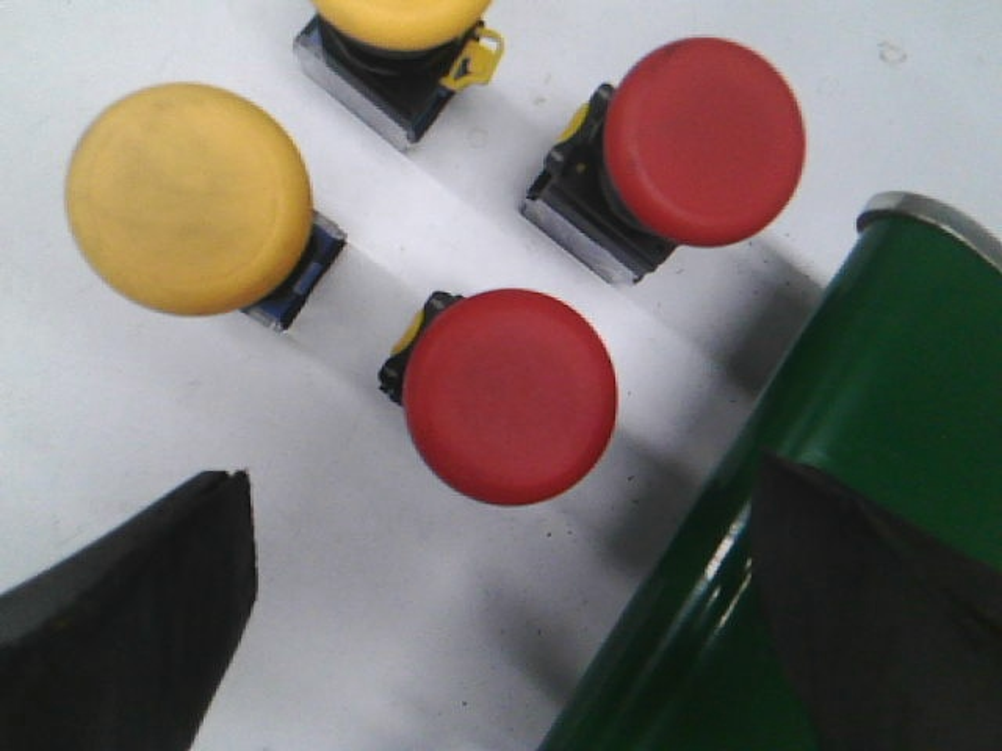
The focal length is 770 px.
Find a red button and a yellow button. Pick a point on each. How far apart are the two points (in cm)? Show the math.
Red button: at (509, 382), depth ≈ 13.2 cm
Yellow button: at (190, 207), depth ≈ 12.4 cm
Difference across the image ≈ 5.9 cm
Depth difference = 13.2 - 12.4 = 0.8 cm
Distance = √(difference across the image² + depth difference²) = √(5.9² + 0.8²) = 6.0 cm
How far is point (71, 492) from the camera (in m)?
0.19
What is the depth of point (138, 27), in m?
0.19
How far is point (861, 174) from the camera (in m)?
0.23
